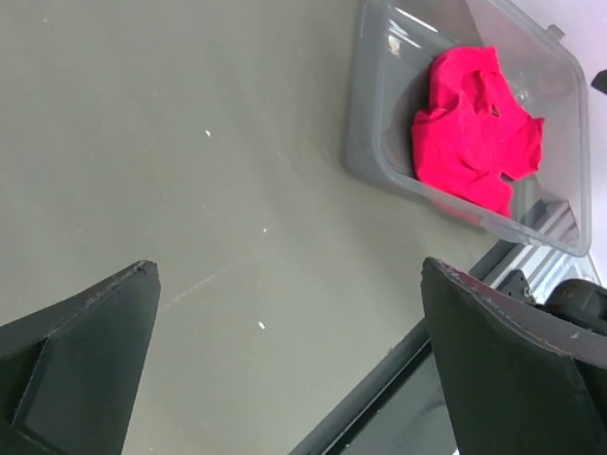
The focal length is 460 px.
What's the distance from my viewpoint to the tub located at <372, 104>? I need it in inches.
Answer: Around 20.0 inches.
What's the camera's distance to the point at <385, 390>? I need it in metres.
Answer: Somewhere near 0.524 metres.
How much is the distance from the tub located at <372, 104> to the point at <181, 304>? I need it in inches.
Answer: Straight line: 11.5 inches.
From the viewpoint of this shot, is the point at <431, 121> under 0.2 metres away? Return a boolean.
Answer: false
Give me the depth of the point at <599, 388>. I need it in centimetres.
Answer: Close to 6.5 centimetres.
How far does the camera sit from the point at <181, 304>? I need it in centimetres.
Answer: I'd say 39.5 centimetres.
